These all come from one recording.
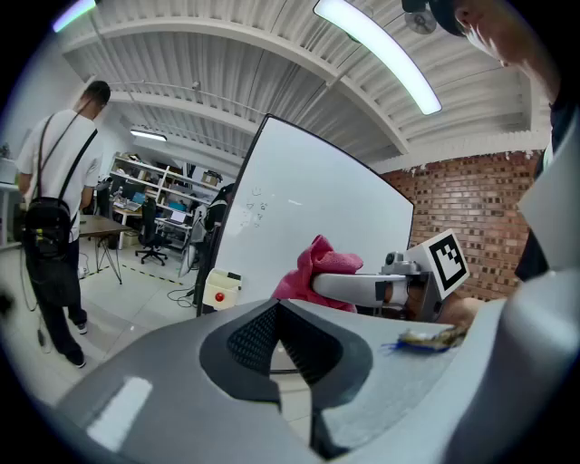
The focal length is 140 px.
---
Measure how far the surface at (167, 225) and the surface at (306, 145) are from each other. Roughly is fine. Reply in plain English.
It's about 3.3m.
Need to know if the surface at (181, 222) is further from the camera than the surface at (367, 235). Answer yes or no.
yes
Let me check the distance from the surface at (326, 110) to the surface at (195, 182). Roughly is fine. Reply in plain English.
I'd say 2.9m.
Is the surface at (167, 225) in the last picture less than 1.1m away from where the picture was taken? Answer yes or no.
no
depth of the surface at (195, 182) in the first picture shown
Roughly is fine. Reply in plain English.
The surface at (195, 182) in the first picture shown sits about 2.6m away.
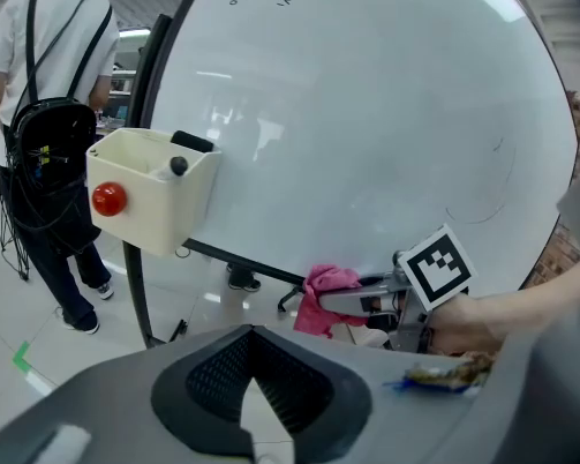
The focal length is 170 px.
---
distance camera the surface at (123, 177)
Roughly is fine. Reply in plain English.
Roughly 0.1m.
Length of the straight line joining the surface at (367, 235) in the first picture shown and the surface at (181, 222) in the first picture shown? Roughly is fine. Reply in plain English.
Straight line: 3.3m.
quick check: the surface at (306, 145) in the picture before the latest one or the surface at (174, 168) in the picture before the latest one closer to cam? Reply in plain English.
It looks like the surface at (306, 145) in the picture before the latest one is nearer.
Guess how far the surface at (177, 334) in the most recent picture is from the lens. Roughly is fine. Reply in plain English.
The camera is 0.7m from the surface at (177, 334) in the most recent picture.
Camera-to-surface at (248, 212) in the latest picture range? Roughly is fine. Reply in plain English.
The camera is 0.2m from the surface at (248, 212) in the latest picture.
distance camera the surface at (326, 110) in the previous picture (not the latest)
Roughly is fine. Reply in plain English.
Maybe 1.4m.
